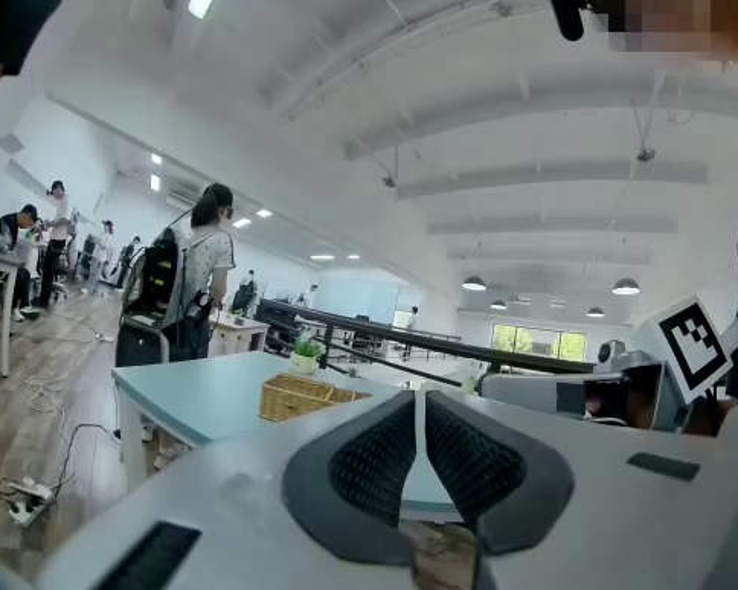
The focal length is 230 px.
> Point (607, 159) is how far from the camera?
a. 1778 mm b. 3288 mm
a
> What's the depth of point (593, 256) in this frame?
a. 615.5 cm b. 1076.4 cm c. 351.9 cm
c
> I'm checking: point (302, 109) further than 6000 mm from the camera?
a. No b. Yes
a
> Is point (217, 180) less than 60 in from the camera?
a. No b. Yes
a
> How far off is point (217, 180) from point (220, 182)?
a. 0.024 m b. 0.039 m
b
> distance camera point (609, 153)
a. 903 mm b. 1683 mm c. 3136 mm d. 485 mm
b
